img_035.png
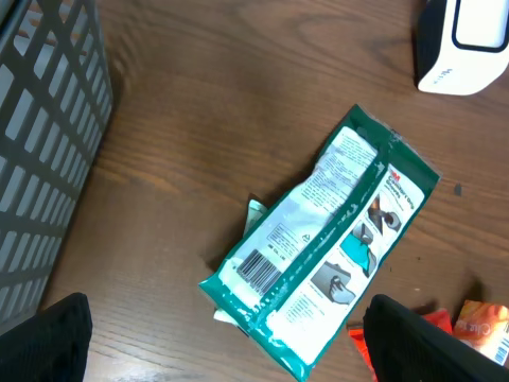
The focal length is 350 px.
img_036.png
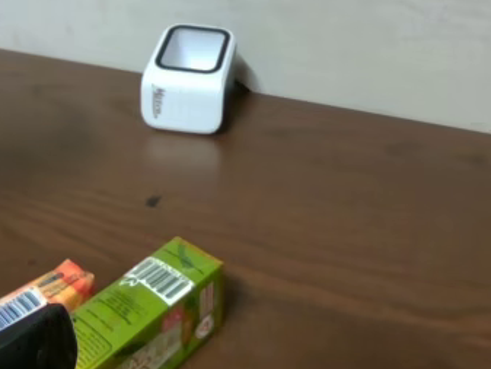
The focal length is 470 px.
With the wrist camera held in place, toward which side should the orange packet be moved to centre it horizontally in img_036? right
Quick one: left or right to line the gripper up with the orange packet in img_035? right
